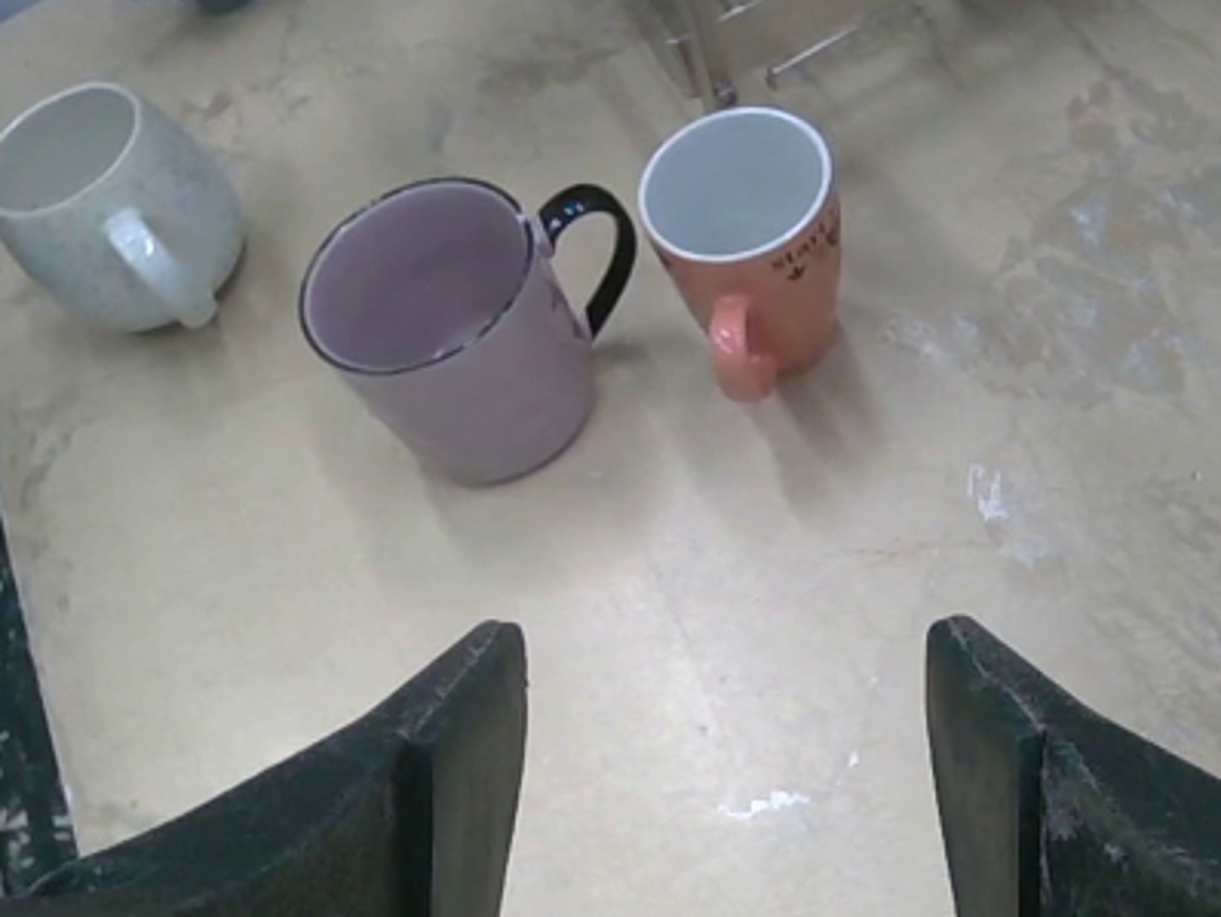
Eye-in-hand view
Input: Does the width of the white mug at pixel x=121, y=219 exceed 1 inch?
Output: yes
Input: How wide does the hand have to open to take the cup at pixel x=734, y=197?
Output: 2.4 inches
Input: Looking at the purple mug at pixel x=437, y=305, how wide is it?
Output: 4.3 inches
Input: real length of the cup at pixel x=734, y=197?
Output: 3.9 inches
